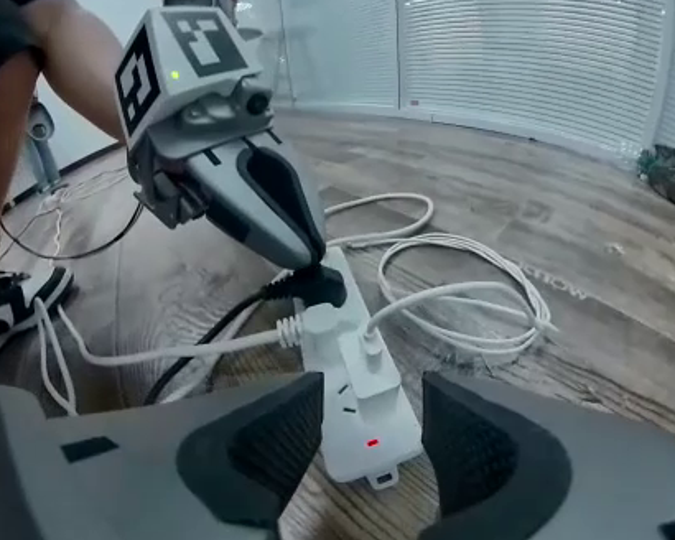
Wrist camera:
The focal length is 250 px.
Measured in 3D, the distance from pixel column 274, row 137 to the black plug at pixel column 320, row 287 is 12.9 centimeters.
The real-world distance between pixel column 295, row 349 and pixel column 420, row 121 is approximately 118.3 centimeters.
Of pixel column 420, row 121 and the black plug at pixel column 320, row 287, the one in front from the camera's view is the black plug at pixel column 320, row 287.
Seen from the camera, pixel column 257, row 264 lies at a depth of 32.1 centimeters.
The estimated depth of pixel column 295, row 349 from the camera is 21.9 centimeters.
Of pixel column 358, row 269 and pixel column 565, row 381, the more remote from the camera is pixel column 358, row 269.
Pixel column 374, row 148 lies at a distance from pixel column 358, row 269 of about 53.1 centimeters.
